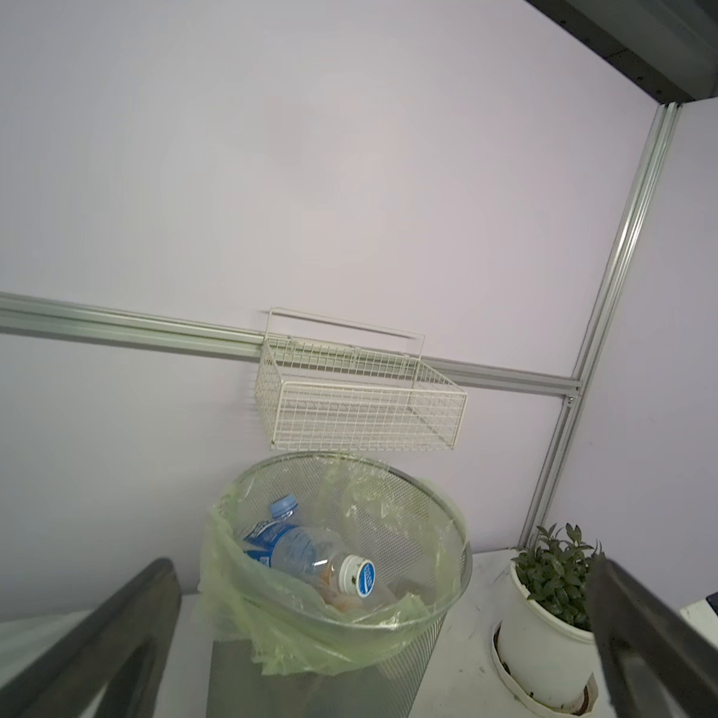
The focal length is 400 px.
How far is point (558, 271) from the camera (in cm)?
80.4
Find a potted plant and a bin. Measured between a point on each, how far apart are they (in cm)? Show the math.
Potted plant: at (547, 647), depth ~ 57.8 cm
Bin: at (303, 659), depth ~ 30.0 cm
Gap in the image plane ~ 34.3 cm
Depth gap = 57.8 - 30.0 = 27.8 cm
Distance = sqrt(gap in the image plane**2 + depth gap**2) = sqrt(34.3**2 + 27.8**2) = 44.2 cm
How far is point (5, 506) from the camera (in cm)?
51.4
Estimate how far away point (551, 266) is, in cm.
79.1
